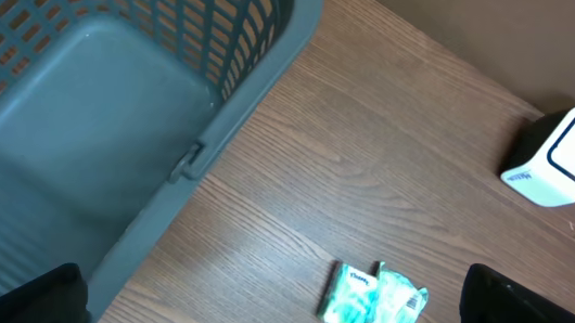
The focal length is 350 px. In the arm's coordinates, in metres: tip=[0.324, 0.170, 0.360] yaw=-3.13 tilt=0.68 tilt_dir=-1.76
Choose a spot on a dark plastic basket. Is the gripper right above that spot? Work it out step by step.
Dark plastic basket: at (97, 70)
Where the gripper would land: (210, 245)
Gap right in the picture: about -0.153 m
Gap up in the picture: about 0.213 m
Picture right, in the arm's axes = (cos(yaw), sin(yaw)) = (cos(-3.13), sin(-3.13)) = (-1.000, -0.012)
Picture up, in the arm's axes = (-sin(yaw), cos(yaw)) = (0.012, -1.000)
Move = gap right * picture right + gap up * picture up = -0.153 * (-1.000, -0.012) + 0.213 * (0.012, -1.000) = (0.156, -0.211) m
Goal = tip + move = (0.324, 0.170) + (0.156, -0.211) = (0.480, -0.041) m
Length of the move = sqrt(0.156^2 + (-0.211)^2) = 0.262 m
Lined up (within 0.02 m)? 0.262 >= 0.02, so no
